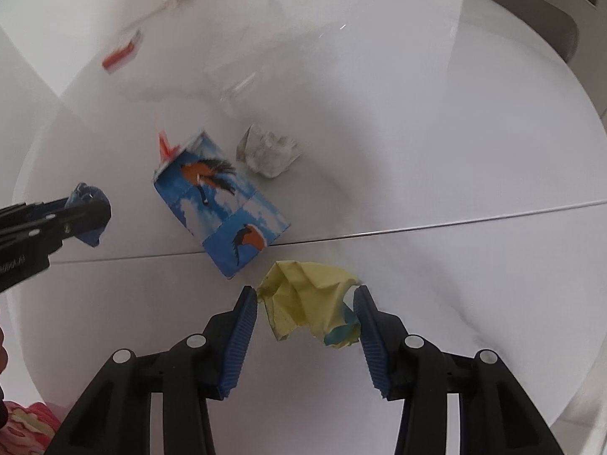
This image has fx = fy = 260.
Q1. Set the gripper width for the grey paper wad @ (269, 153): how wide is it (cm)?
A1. 4.1 cm

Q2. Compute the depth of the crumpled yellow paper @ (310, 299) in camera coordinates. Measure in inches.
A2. 4.1 in

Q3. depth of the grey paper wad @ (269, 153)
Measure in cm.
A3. 16.9 cm

